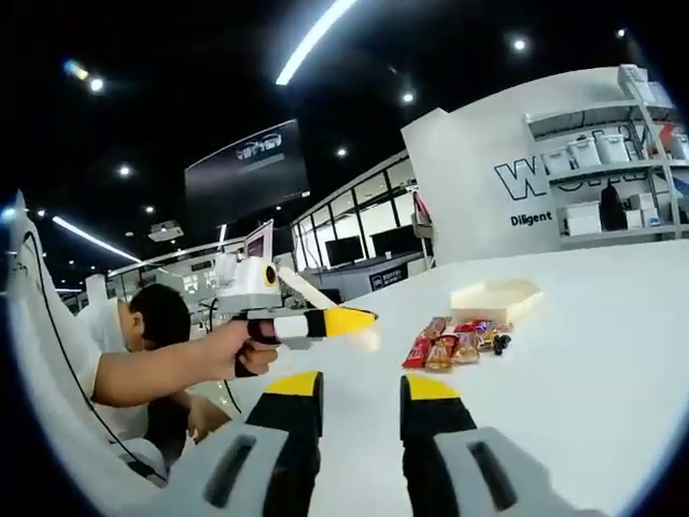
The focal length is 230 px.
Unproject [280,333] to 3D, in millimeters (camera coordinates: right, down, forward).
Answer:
(-73, 58, 203)

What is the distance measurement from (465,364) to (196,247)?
568.4 cm

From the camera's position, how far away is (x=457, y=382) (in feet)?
0.74

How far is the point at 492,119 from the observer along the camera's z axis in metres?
1.89

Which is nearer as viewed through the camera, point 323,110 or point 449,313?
point 449,313

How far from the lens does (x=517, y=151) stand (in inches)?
71.66

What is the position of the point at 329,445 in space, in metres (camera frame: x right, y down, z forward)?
(-0.026, 0.167, 0.172)

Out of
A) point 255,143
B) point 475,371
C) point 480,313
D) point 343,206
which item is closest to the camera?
point 475,371

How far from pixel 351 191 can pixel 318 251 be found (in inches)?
63.49

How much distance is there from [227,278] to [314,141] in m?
3.48

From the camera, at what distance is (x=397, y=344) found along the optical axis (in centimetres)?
38.1

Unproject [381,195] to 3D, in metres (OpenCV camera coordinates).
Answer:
(0.458, -1.431, 4.028)

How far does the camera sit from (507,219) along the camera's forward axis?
215.7 cm

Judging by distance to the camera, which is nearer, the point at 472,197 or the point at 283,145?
the point at 283,145

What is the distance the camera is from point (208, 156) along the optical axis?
76.6 cm

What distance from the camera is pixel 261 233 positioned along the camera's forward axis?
86.8cm

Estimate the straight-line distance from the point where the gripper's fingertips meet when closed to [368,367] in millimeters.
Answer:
214

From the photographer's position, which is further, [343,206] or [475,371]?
[343,206]

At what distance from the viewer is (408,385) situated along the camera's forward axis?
0.301 feet

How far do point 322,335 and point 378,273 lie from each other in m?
2.24

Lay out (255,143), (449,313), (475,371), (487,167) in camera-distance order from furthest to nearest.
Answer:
1. (487,167)
2. (255,143)
3. (449,313)
4. (475,371)

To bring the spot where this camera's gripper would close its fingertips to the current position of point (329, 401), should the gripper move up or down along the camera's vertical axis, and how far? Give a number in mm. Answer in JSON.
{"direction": "down", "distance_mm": 106}

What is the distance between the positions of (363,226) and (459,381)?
4.39 meters

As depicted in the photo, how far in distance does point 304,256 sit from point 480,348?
5.30m

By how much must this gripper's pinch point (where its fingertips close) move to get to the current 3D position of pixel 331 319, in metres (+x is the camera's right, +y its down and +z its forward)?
(-0.035, -0.012, 0.080)

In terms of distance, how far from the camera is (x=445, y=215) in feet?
8.88

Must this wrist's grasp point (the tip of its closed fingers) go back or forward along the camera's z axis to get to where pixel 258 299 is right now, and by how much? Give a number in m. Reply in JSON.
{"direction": "forward", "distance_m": 0.104}
